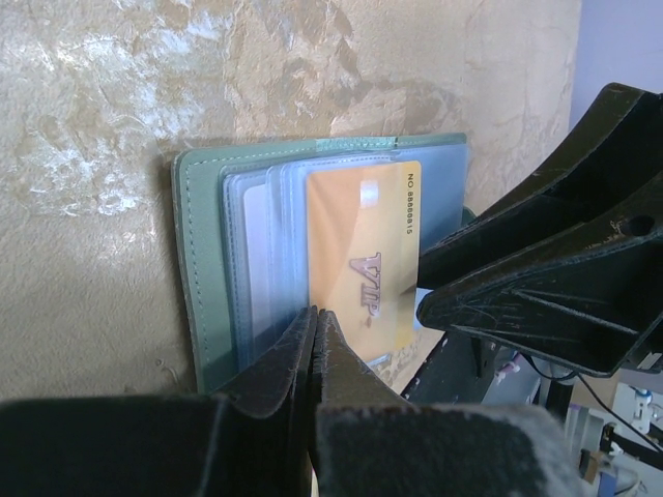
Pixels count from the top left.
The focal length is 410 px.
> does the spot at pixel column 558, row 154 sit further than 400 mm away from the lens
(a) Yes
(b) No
b
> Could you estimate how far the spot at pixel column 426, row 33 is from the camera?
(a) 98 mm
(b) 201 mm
b
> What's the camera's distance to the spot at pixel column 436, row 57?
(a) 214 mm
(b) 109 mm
a
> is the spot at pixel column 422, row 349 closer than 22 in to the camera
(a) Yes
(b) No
a
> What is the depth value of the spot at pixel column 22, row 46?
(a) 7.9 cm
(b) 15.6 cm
a
